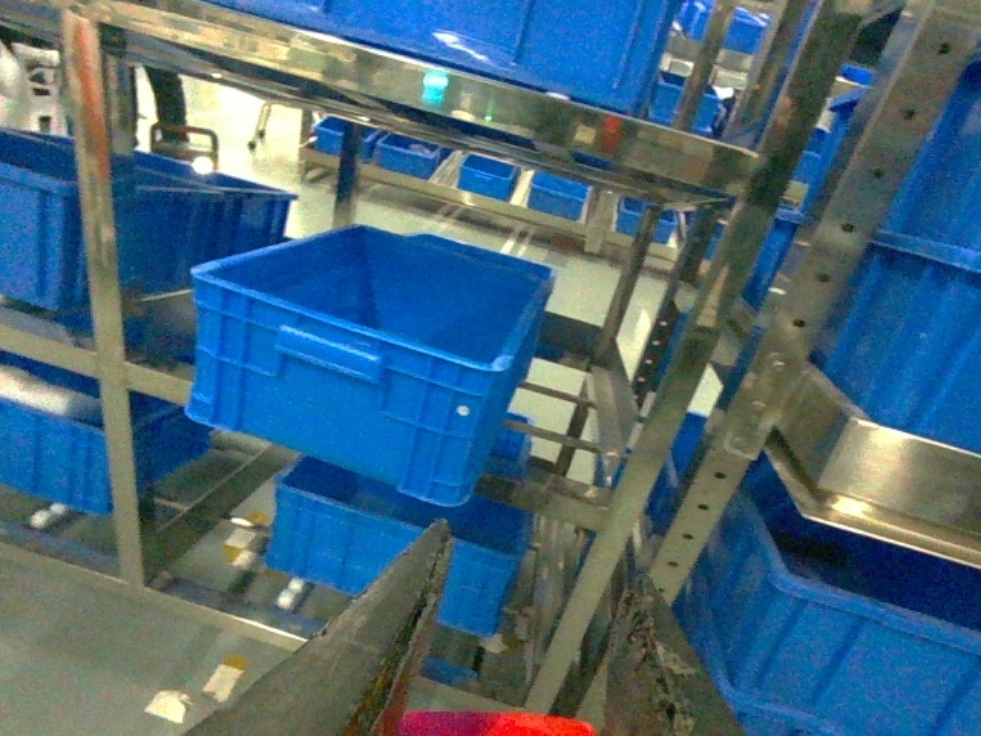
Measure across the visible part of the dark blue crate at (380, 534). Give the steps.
Actual span ≈ 40.2 cm
Opposite edges: (276, 501), (514, 577)
Span in the image = √((514 - 276)² + (577 - 501)²) = 250 px
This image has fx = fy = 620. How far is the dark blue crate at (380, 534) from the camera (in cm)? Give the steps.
Distance = focal length · actual span / span in the image = 620 · 40.2 / 250 = 99.7 cm
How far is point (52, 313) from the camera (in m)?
0.89
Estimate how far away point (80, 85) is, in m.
0.62
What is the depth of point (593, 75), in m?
0.57
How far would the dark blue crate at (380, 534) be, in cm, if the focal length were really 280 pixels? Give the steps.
Distance = focal length · actual span / span in the image = 280 · 40.2 / 250 = 45.0 cm
